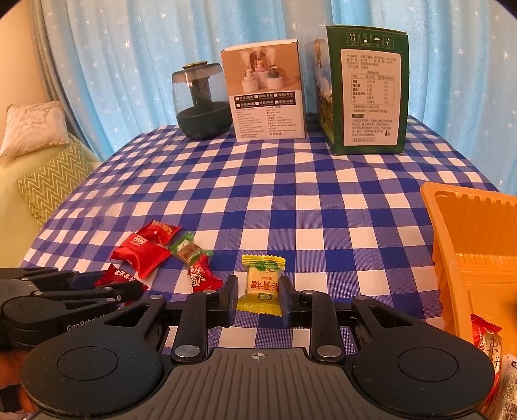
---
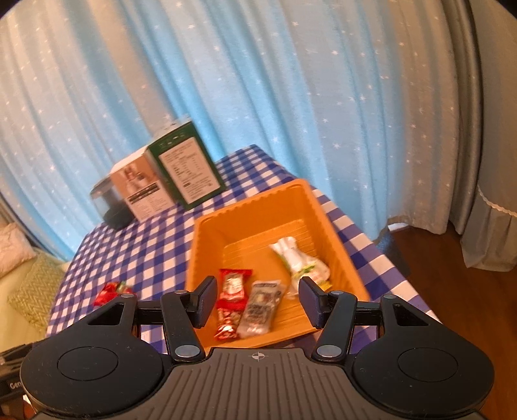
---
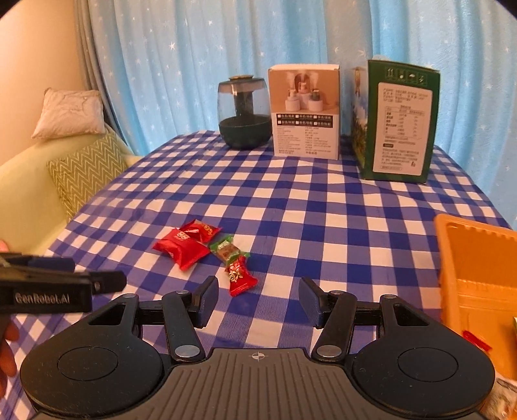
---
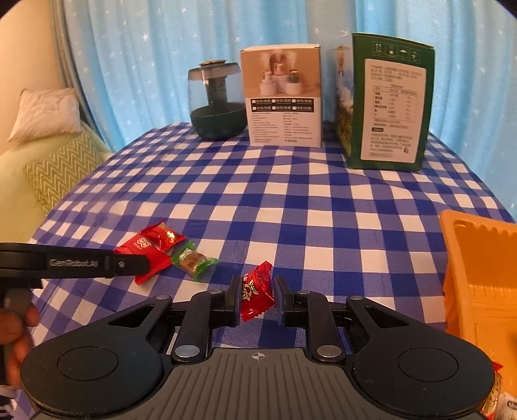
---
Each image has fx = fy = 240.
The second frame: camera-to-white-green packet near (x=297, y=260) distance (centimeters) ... 33.3
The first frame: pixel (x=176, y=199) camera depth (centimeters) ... 32.2
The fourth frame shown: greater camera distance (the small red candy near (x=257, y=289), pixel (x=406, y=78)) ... pixel (x=406, y=78)
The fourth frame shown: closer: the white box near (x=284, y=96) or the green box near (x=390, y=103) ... green box
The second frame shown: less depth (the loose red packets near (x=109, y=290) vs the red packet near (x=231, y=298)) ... red packet
